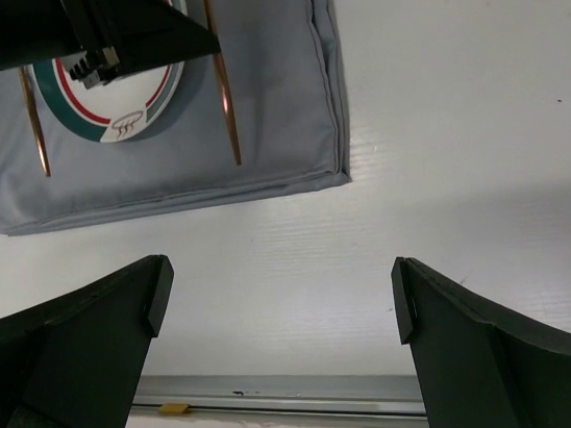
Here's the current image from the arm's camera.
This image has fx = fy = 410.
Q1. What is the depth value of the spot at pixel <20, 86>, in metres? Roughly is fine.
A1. Looks like 0.47 m.

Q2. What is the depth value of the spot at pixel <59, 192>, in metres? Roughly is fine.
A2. Looks like 0.47 m.

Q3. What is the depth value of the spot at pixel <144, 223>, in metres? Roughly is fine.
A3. Looks like 0.44 m.

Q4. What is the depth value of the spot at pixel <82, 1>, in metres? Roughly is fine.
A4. Looks like 0.24 m.

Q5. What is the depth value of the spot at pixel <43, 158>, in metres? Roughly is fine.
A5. Looks like 0.47 m.

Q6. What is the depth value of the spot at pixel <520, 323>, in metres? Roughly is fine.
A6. Looks like 0.08 m.

